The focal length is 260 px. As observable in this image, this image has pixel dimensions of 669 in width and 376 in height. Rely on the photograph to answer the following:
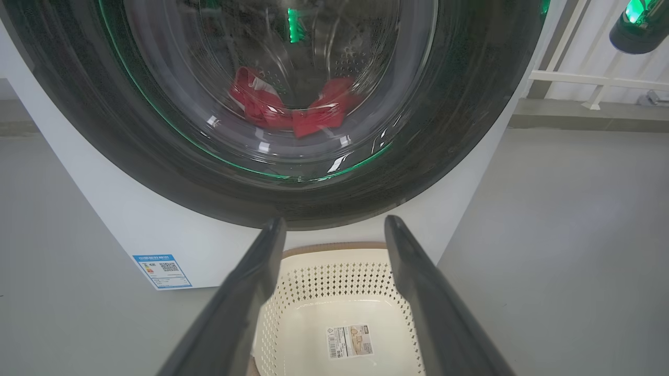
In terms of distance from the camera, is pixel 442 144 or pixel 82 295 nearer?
pixel 442 144

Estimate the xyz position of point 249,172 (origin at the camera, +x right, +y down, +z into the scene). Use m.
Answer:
(-0.107, -0.010, 0.320)

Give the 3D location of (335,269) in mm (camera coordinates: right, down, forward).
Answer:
(3, 166, 475)

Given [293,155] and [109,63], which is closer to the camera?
[109,63]

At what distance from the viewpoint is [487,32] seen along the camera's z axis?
233 mm

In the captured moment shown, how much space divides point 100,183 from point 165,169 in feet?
0.408

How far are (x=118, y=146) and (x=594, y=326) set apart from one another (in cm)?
84.9

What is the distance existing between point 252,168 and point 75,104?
18.1 cm

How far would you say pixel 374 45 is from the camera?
0.324m

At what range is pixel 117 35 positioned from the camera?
230mm

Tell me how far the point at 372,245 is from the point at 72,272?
664mm

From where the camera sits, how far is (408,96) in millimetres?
310

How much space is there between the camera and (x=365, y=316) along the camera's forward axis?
19.01 inches

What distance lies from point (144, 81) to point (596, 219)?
109.3cm

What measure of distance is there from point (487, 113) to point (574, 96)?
142.3 centimetres

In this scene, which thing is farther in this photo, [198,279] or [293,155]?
[198,279]

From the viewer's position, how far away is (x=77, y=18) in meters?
0.204

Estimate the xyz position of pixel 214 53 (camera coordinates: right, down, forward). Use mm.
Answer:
(-156, -166, 326)

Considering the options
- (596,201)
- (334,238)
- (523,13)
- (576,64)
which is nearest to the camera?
(523,13)

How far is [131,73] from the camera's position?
0.816 feet

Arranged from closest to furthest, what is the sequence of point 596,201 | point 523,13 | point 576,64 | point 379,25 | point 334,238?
point 523,13
point 379,25
point 334,238
point 596,201
point 576,64

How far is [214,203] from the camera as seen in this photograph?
1.070 ft

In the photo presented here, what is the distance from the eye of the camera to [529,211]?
0.732m
